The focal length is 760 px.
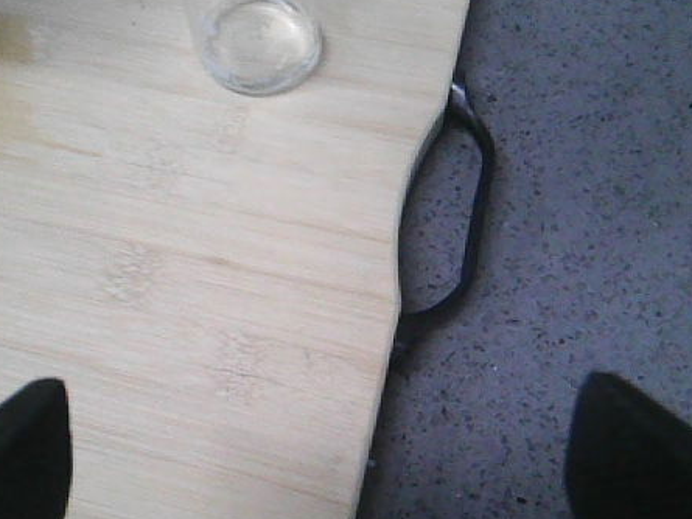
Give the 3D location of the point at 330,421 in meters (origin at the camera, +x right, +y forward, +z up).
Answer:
(-0.004, 0.216, -0.045)

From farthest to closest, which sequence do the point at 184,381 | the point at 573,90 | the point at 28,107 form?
the point at 573,90, the point at 28,107, the point at 184,381

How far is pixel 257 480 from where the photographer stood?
0.686 feet

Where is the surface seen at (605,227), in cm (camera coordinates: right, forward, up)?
(8.9, 26.3, 1.1)

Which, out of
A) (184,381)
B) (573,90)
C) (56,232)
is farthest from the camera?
(573,90)

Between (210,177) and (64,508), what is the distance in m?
0.15

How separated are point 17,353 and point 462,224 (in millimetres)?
147

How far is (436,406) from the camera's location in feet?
0.78

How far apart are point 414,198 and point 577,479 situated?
0.529 feet

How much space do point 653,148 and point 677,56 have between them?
4.5 centimetres

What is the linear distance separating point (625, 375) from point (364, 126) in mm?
116

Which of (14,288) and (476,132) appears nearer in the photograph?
(14,288)

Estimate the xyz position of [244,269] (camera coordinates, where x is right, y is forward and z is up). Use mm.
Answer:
(-31, 236, -3)

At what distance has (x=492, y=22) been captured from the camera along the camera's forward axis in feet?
0.99

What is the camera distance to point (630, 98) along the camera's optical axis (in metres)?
0.29

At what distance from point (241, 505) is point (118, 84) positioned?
5.93 inches

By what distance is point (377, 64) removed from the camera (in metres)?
0.27

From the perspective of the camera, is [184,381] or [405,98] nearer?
[184,381]

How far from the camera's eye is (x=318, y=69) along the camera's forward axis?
10.60 inches

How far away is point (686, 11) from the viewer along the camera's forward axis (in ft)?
1.00

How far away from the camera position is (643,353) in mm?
244

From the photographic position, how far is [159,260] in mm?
237
